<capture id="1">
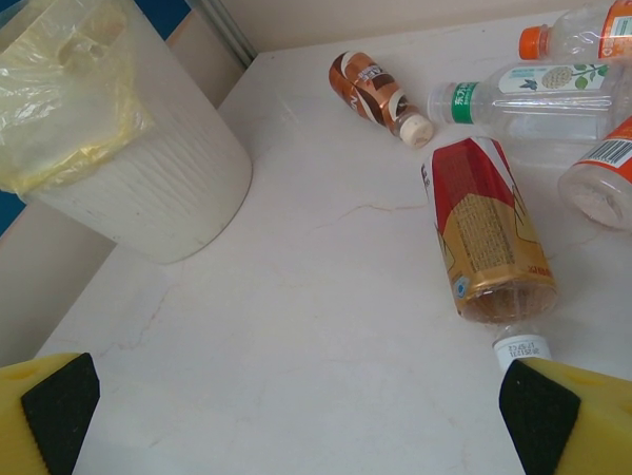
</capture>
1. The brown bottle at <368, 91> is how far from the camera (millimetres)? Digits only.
470
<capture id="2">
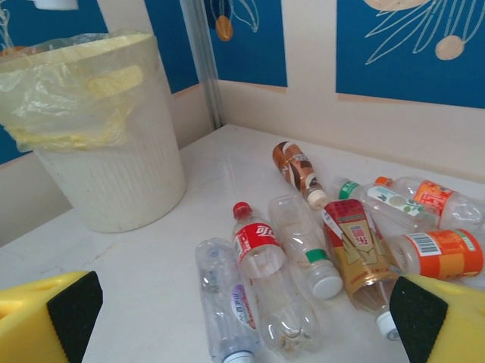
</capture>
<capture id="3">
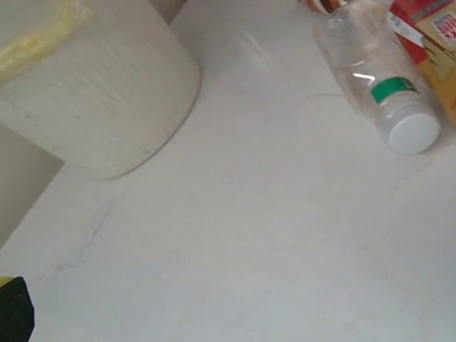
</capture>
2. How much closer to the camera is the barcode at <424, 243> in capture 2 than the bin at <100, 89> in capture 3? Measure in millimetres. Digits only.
157
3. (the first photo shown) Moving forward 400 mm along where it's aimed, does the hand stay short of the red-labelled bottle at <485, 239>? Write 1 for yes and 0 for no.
0
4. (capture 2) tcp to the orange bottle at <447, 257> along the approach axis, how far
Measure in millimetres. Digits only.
189
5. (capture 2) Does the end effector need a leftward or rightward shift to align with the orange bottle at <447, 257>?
right
